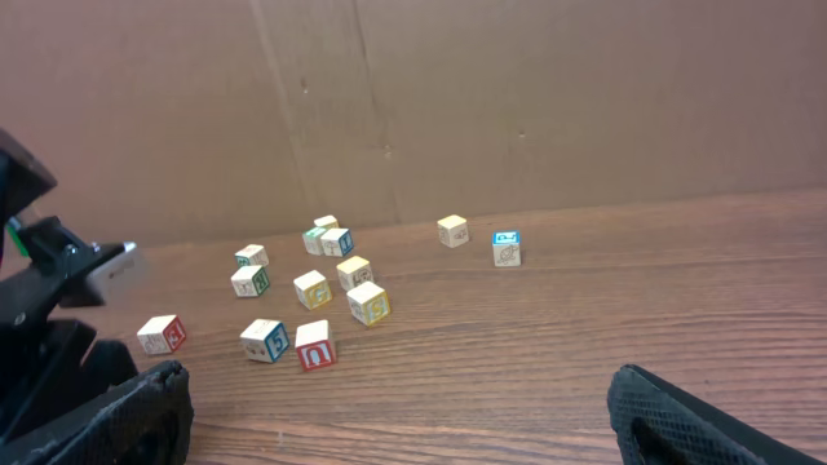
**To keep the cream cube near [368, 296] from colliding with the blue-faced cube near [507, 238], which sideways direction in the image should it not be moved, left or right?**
Right

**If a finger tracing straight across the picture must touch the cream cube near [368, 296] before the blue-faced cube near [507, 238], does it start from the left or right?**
Left

